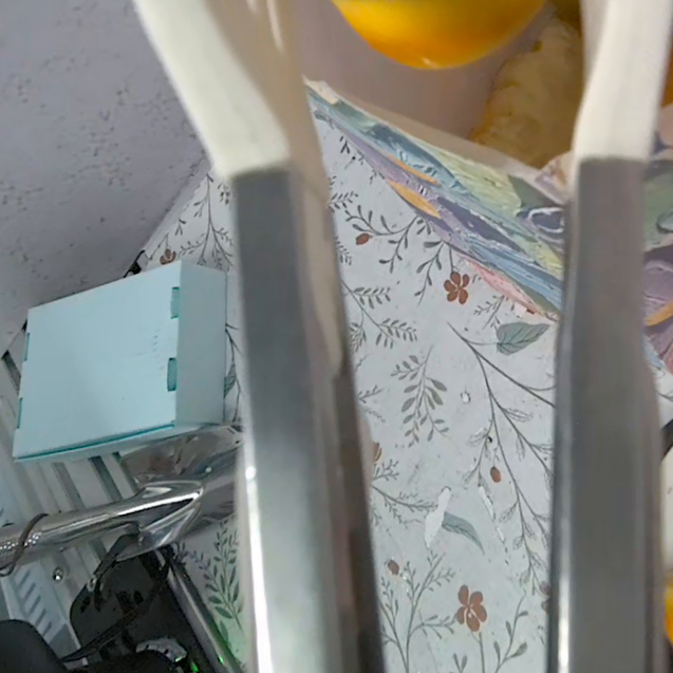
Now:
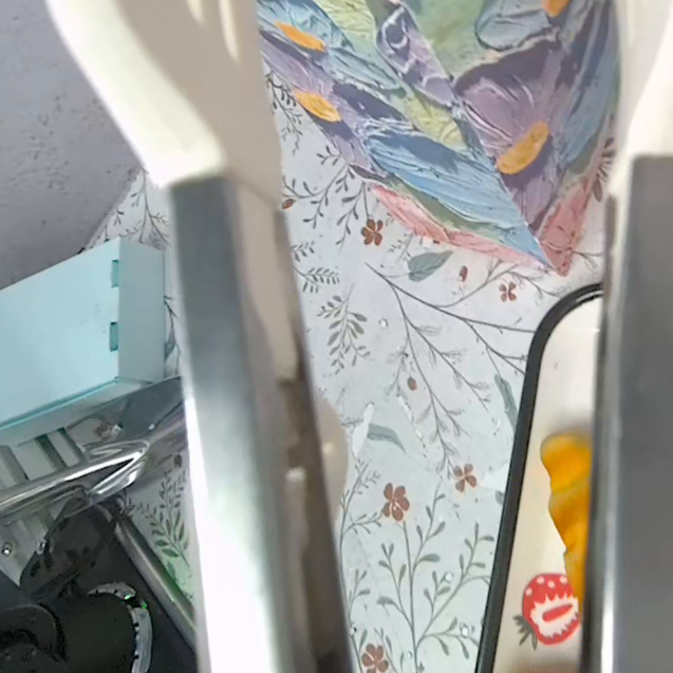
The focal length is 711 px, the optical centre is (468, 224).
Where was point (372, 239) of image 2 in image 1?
[456, 295]
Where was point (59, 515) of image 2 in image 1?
[112, 550]
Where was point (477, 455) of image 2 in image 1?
hidden
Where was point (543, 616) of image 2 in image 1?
out of view
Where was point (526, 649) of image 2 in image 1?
out of view
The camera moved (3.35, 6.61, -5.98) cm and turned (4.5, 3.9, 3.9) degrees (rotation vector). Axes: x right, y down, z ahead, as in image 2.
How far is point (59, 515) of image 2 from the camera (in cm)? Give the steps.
In image 1: (112, 550)
Lens distortion: small, but non-square pixels can throw off triangulation
Depth by eye ~ 50.0 cm
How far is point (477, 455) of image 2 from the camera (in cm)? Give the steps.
In image 1: hidden, so can't triangulate
Depth by eye ~ 40.7 cm
